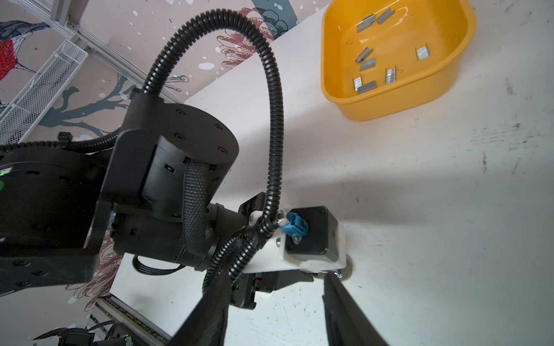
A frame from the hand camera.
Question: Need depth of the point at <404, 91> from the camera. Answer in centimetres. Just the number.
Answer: 22.3

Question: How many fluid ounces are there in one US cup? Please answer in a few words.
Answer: Eight fluid ounces

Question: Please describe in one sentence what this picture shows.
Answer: A black robotic arm with ribbed cable tubing extends over a pale work surface, near a plastic container holding several small metallic-looking pieces.

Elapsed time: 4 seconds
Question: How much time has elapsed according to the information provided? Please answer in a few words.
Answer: 4 seconds

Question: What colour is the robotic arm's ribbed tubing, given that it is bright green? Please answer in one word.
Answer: Black

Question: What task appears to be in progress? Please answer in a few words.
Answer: Possibly handling small parts

